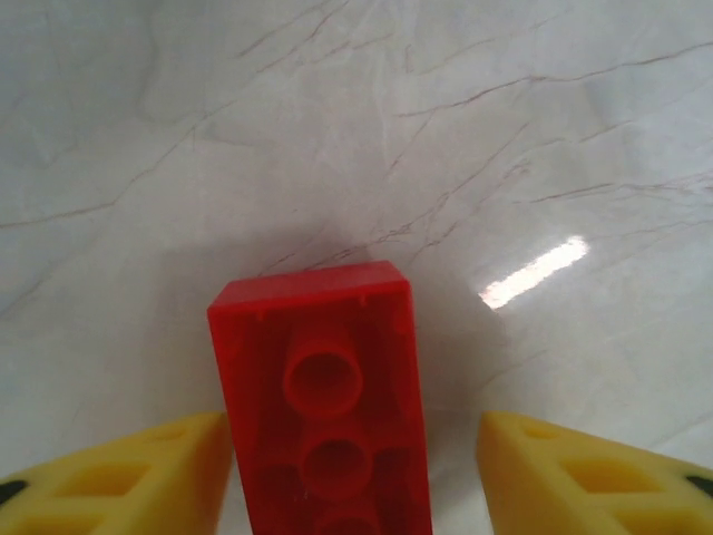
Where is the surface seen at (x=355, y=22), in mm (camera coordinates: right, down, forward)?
(1, -46, 81)

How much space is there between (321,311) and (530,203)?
5.0cm

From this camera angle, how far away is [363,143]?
0.085 meters

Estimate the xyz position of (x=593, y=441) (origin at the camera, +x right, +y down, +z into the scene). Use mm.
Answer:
(41, 29, 74)

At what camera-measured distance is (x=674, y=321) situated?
0.326 ft

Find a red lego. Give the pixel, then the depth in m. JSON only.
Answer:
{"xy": [318, 380], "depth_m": 0.073}

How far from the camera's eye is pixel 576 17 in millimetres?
84

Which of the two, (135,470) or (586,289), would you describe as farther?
(586,289)

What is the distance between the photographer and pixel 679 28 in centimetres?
8.6

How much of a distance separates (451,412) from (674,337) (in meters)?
0.055

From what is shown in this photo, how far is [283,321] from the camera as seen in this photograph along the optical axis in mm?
74

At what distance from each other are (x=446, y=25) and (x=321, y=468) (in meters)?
0.084

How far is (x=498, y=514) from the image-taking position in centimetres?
8.2

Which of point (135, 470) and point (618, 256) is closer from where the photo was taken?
point (135, 470)

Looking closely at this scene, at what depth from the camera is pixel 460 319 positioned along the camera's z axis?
0.095m

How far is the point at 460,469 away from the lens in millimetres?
103

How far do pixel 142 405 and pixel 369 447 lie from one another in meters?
0.051
